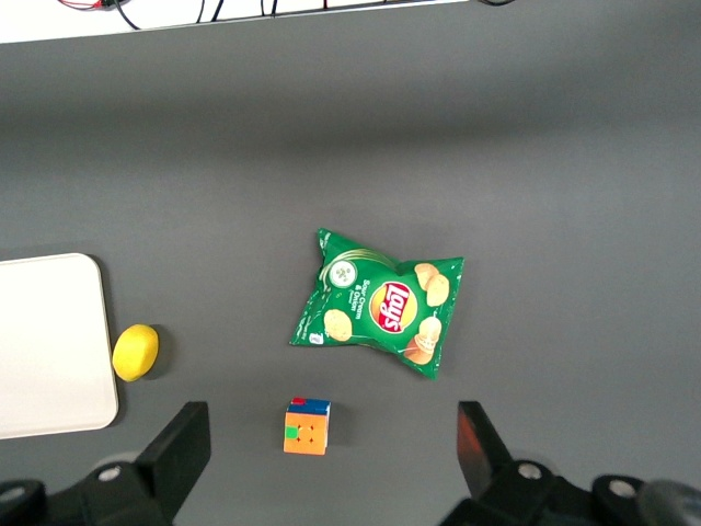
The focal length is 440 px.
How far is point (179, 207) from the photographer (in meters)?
0.61

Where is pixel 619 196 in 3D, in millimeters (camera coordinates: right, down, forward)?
(344, -83, 574)

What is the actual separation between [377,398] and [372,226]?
238 mm

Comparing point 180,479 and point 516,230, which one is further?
point 516,230

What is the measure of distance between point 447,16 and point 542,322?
424 mm

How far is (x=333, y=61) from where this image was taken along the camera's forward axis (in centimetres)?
58.5

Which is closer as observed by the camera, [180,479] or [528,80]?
[180,479]

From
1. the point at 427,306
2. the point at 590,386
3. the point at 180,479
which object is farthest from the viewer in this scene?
the point at 590,386

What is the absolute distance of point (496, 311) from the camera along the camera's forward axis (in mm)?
589

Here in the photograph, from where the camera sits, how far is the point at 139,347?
0.58 meters

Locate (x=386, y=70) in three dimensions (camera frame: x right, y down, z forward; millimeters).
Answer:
(39, -253, 582)

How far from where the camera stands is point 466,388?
1.977 ft

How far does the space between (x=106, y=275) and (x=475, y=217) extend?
0.52 meters

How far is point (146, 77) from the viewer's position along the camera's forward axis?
23.70 inches

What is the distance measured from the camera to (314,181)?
1.953 feet

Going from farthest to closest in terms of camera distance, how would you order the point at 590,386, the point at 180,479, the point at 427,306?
the point at 590,386 → the point at 427,306 → the point at 180,479

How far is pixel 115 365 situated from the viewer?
1.926 feet

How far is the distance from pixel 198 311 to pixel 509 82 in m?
0.53

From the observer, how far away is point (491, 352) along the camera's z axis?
592 mm

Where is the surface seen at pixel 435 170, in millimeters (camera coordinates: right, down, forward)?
(105, -120, 585)

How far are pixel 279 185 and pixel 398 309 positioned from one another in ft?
0.77

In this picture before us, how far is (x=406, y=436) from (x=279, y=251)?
0.31 meters
